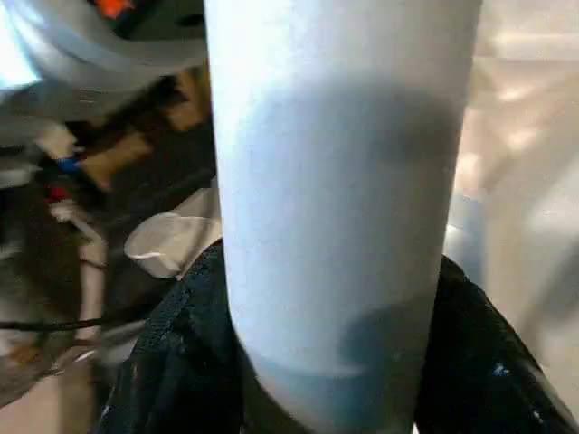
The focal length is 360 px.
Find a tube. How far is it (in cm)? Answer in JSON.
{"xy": [338, 95], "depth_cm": 4.8}
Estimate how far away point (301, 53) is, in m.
0.047
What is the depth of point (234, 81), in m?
0.053
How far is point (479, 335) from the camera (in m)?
0.067
